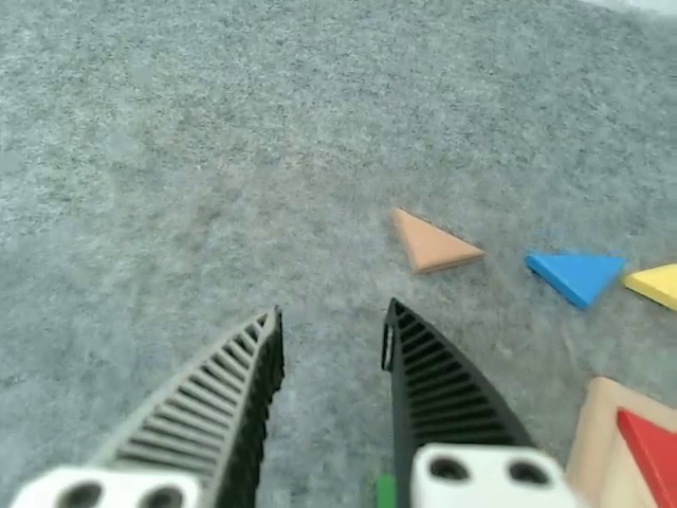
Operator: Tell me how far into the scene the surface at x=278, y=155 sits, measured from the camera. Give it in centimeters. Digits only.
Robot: 25.5
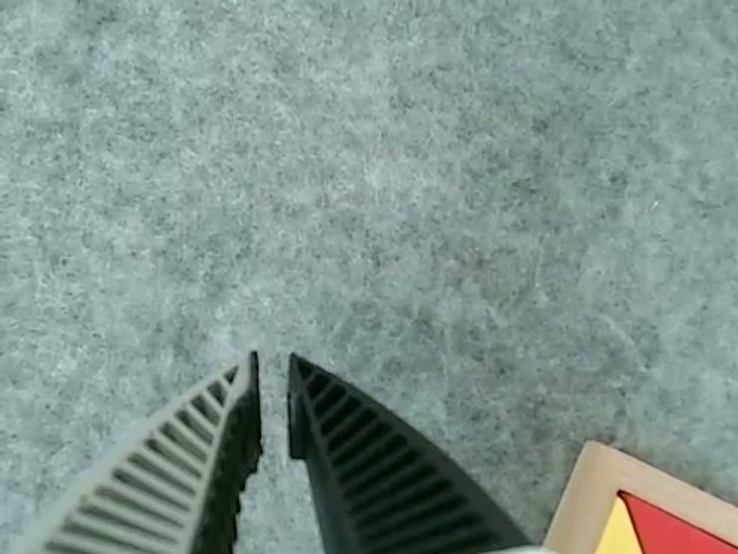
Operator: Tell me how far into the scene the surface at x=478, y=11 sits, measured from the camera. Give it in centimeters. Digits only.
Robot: 19.9
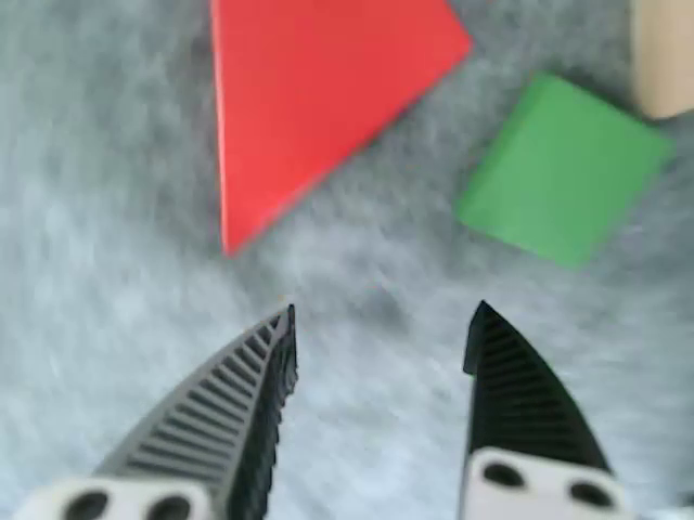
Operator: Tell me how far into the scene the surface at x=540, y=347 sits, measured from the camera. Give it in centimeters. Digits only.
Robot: 15.5
